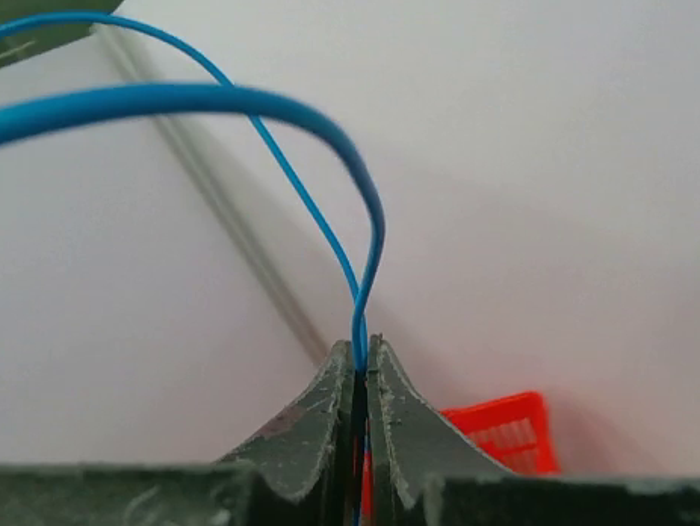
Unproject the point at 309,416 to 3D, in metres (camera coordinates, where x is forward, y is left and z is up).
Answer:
(0.094, 0.006, -0.024)

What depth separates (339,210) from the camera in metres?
0.842

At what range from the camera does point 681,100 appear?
1.649 ft

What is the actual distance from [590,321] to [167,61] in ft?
2.281

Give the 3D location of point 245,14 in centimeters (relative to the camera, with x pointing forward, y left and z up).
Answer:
(75.3, 13.1, 31.3)

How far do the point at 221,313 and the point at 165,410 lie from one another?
16.9 centimetres

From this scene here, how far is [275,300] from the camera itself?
101.6cm

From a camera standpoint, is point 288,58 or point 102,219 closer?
point 288,58

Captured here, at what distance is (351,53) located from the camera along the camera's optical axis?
68.8 centimetres

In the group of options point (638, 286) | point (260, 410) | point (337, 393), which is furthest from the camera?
point (260, 410)

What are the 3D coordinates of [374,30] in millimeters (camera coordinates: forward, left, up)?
(654, -27, 256)

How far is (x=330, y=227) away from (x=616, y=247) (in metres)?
0.406

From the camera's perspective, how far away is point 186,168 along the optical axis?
950 mm

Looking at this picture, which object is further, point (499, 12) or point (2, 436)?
point (2, 436)

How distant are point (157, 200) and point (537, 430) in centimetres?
63.2

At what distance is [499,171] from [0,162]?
0.630 metres

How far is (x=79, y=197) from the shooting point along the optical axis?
33.01 inches

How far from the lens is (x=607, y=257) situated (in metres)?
0.628

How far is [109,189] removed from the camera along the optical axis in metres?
0.866

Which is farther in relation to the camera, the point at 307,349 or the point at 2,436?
the point at 307,349

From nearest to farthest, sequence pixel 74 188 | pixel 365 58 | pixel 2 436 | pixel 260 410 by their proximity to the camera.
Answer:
1. pixel 365 58
2. pixel 2 436
3. pixel 74 188
4. pixel 260 410

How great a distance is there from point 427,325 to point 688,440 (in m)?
0.368

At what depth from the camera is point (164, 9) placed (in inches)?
33.07
